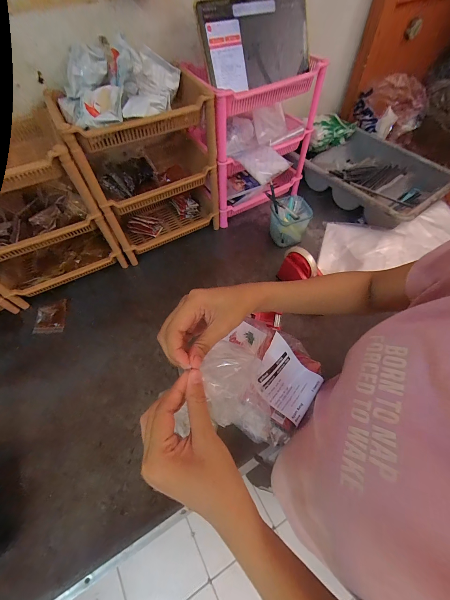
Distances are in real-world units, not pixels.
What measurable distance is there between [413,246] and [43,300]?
39.47 inches

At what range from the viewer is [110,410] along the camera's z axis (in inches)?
20.55

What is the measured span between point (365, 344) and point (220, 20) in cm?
66.7

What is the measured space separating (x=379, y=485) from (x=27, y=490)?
571 mm

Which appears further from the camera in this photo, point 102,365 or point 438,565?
point 102,365

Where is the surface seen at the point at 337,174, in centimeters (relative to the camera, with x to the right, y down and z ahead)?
(33.5, -37.3, 74.4)

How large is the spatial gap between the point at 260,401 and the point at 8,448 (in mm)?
493

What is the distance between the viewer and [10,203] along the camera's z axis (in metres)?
0.585

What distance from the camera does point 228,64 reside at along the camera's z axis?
0.547 metres

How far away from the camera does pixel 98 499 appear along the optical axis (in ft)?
1.458

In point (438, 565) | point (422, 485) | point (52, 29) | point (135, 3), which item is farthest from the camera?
point (135, 3)

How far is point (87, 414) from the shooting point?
0.517 m

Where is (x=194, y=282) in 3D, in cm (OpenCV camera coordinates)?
(-8.1, -4.7, 65.9)

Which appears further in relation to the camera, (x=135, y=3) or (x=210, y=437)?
(x=135, y=3)

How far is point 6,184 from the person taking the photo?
0.430 metres

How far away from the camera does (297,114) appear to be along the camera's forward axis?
766 millimetres

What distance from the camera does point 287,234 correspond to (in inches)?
27.95

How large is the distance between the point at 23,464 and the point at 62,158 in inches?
22.07

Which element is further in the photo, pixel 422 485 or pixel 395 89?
pixel 395 89

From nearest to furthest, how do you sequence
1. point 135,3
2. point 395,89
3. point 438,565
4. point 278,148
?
point 438,565 < point 135,3 < point 278,148 < point 395,89

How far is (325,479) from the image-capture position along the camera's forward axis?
0.222 m

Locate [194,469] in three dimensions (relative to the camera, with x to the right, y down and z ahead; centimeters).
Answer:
(-2.3, 12.8, 19.0)

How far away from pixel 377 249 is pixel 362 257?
0.050 meters
